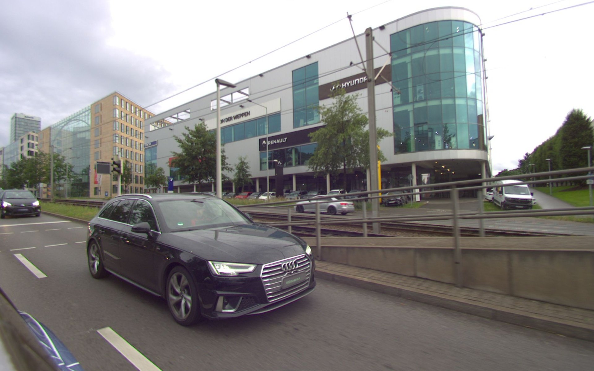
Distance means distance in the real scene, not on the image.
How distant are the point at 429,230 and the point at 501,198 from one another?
1926 cm

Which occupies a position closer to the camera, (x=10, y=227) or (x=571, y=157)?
(x=10, y=227)

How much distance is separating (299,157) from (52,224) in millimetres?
46988

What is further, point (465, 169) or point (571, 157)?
point (465, 169)

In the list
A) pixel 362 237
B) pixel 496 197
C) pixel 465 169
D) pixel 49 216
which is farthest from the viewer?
pixel 465 169

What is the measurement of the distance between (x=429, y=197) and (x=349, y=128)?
73.6ft

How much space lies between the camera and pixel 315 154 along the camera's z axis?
2883cm

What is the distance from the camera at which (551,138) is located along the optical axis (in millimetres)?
58339

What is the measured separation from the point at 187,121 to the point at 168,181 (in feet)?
52.8

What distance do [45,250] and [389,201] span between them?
28.3m

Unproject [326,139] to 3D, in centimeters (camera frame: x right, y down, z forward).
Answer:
(299, -389, 2736)

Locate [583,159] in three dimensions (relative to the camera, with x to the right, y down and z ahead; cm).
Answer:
(3914, -327, 4155)

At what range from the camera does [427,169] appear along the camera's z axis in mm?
43650

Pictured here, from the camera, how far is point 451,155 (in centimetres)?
3349

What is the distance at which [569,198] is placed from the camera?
3456cm

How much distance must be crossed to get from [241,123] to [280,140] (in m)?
9.80

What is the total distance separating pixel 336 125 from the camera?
95.5 ft

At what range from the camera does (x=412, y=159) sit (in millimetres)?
34982

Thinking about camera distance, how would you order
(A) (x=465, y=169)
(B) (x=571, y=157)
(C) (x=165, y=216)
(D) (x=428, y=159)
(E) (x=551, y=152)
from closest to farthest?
(C) (x=165, y=216) → (D) (x=428, y=159) → (B) (x=571, y=157) → (A) (x=465, y=169) → (E) (x=551, y=152)

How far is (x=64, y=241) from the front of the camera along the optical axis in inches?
370

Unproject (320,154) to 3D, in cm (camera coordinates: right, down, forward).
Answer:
(236, -249, 2638)

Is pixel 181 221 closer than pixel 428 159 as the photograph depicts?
Yes

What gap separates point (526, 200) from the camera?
24.6 metres
